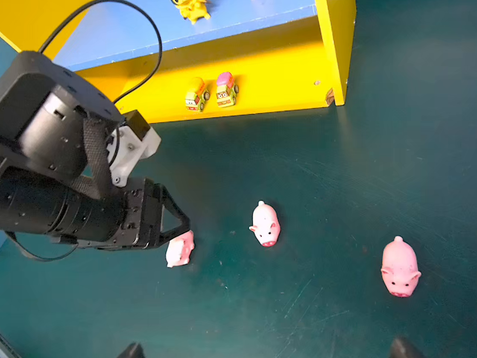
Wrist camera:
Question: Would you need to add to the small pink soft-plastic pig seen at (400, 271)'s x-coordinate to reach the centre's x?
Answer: no

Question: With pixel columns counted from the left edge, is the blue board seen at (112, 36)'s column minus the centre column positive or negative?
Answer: negative

